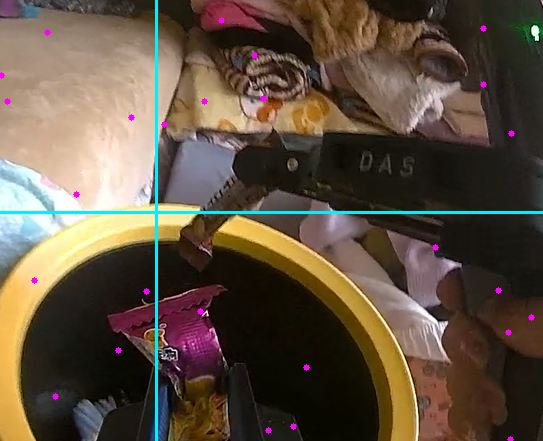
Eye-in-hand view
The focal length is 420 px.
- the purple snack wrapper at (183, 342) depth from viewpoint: 11 cm
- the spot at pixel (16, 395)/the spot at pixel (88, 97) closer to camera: the spot at pixel (16, 395)
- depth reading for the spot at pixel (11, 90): 48 cm
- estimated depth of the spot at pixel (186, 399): 11 cm
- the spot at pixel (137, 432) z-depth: 8 cm
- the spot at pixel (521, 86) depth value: 11 cm
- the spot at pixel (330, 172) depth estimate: 12 cm
